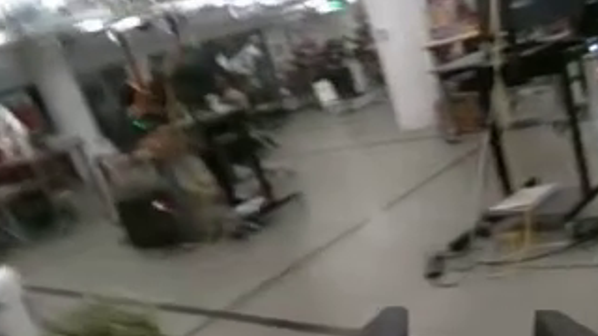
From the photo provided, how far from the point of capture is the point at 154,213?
15.438 feet

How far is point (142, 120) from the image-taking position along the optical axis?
4667 mm

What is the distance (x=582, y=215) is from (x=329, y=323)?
1442mm

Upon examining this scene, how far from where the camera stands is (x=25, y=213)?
17.694ft

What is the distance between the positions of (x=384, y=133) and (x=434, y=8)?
115.1 centimetres

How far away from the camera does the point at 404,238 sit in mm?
3399

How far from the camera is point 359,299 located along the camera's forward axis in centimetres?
280.2

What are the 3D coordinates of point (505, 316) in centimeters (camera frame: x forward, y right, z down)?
(225.6, 81.2, 58.3)

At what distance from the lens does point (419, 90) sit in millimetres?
4885

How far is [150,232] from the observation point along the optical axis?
15.736ft

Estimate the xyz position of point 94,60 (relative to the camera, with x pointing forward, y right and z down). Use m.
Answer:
(5.382, -1.605, -0.846)

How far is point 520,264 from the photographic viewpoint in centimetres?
268.1

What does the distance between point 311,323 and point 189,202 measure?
2153 mm

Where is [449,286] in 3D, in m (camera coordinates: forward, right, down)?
(2.685, 0.690, 0.543)

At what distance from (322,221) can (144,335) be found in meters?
3.283

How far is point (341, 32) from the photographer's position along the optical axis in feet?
17.946

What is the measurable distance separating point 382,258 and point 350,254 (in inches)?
10.13
